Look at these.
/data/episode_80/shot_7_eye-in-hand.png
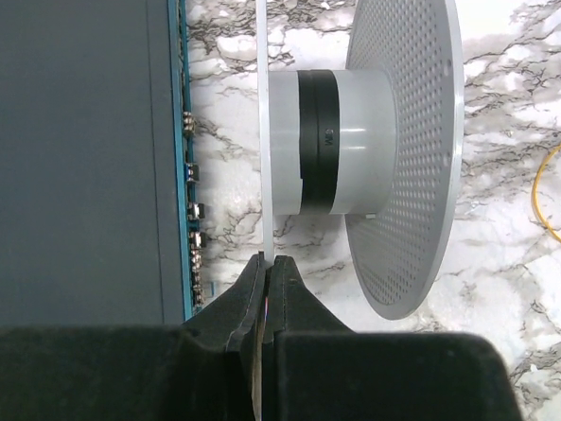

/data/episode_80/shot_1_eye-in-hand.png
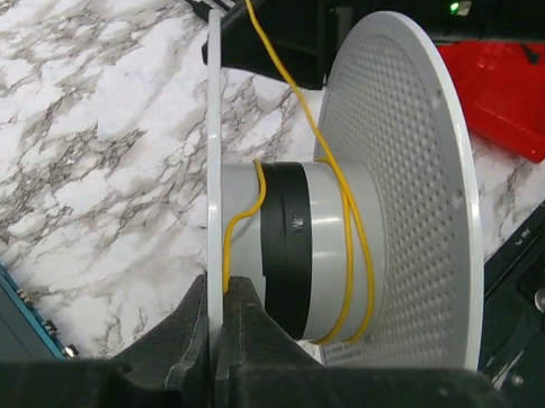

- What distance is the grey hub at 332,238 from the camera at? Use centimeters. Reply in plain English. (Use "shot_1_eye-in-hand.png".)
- It's about 16.3 cm away.
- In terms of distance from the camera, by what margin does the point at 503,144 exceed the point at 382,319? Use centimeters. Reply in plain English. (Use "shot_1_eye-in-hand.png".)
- 39.3 cm.
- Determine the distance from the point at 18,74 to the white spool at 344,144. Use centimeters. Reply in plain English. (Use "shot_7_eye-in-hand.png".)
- The distance is about 25.8 cm.
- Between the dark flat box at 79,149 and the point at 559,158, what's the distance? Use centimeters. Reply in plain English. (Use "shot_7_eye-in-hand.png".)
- That's roughly 39.2 cm.
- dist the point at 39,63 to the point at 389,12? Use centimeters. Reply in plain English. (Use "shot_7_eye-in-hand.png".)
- Somewhere around 25.7 cm.
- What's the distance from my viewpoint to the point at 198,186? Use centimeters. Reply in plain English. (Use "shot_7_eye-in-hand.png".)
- 31.7 cm.
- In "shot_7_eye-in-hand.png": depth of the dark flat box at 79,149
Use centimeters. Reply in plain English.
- Roughly 27.7 cm from the viewpoint.
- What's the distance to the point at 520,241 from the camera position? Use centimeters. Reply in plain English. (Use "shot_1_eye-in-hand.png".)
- It's roughly 54.1 cm from the lens.
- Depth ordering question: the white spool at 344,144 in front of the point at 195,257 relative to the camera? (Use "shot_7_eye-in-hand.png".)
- Yes
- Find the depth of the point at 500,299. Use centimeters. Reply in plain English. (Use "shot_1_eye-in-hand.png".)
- I'd estimate 50.9 cm.
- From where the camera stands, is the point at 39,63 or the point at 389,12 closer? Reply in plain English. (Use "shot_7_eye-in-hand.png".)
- Pretty sure it's the point at 389,12.
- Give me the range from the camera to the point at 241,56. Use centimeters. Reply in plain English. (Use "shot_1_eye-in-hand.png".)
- Close to 27.6 cm.
